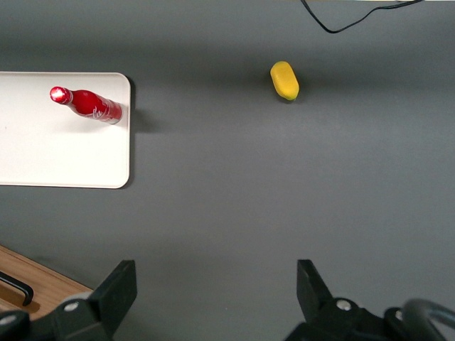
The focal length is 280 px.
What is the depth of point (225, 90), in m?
0.630
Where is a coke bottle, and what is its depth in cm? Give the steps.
Location: (86, 103)
Opposite edges: (81, 115), (91, 91)
Size in the image = √((91 - 81)² + (115 - 91)²) = 26 px
Physical size ≈ 4.9 cm
Depth = focal length · physical size / size in the image = 280 · 4.9 / 26 = 52.8 cm
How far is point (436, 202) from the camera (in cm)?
61.8
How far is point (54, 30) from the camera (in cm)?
64.2
